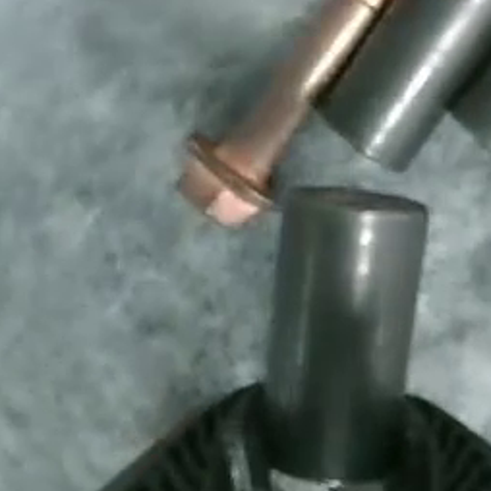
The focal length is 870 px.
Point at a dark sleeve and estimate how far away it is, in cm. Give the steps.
Pixel: (343, 321)
Endpoints: (272, 328), (408, 343)
Size in pixels = sqrt((408 - 272)^2 + (343 - 328)^2) = 137 px
Real size ≈ 1.9 cm
Depth = focal length * real size / size in pixels = 870 * 1.9 / 137 = 12.1 cm
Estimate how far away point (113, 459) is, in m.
0.174
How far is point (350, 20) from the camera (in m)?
0.148
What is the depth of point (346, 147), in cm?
15.9
